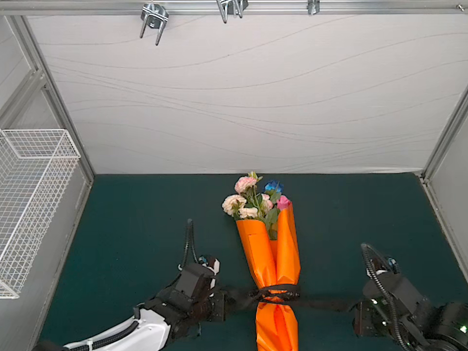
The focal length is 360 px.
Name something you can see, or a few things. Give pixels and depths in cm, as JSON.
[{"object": "metal ring clamp", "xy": [313, 6], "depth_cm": 79.8}, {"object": "aluminium crossbar rail", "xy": [0, 5], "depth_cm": 78.7}]
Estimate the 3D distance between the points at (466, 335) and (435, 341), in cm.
4.0
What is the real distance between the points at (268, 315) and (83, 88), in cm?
80.4
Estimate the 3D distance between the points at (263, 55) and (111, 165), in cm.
64.5
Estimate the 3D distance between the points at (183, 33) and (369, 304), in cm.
76.0
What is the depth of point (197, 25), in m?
0.88
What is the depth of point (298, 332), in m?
0.85
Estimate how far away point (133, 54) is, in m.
0.94
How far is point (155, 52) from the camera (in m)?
0.93
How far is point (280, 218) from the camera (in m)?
0.95
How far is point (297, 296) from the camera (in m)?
0.91
